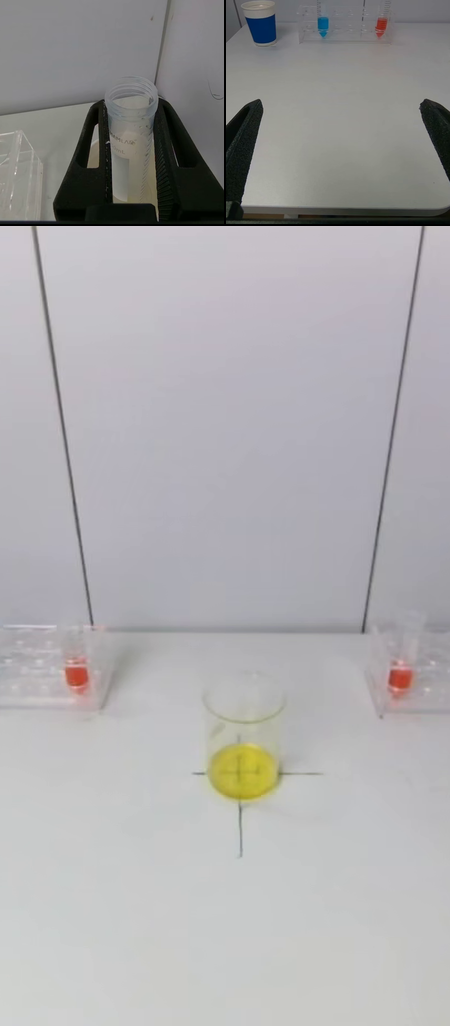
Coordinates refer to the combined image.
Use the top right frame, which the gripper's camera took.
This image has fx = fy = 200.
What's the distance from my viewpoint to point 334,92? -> Point 334,92 sits about 36.0 centimetres away.
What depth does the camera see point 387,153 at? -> Roughly 26.5 centimetres from the viewpoint.
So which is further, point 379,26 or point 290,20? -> Point 290,20 sits farther back.
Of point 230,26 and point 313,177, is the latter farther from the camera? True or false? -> False.
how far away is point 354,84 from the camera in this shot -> Its depth is about 38.1 centimetres.
